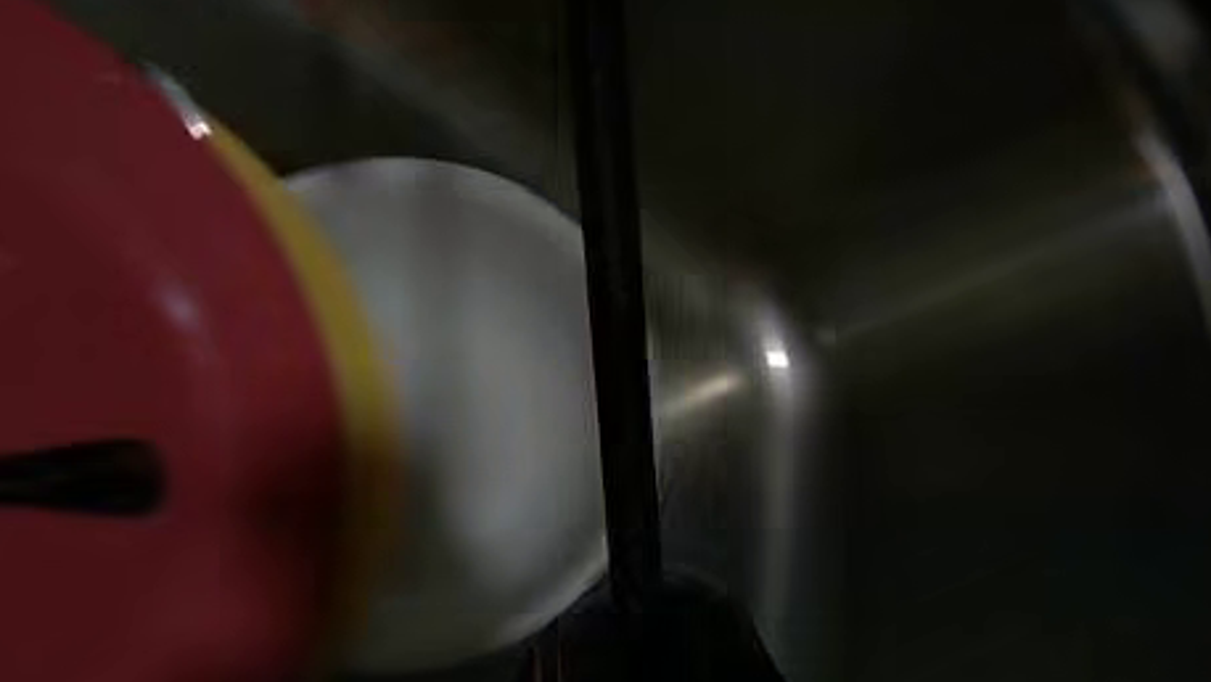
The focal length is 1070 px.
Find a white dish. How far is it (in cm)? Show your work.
Pixel: (466, 268)
Edges: (429, 161), (489, 652)
Span in pixels = √((489 - 429)² + (652 - 161)²) = 495 px
Real span ≈ 16.8 cm
Distance = focal length × real span / span in pixels = 1070 × 16.8 / 495 = 36.3 cm
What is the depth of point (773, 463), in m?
0.463
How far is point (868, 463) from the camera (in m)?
0.440
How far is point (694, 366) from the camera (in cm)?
45.1
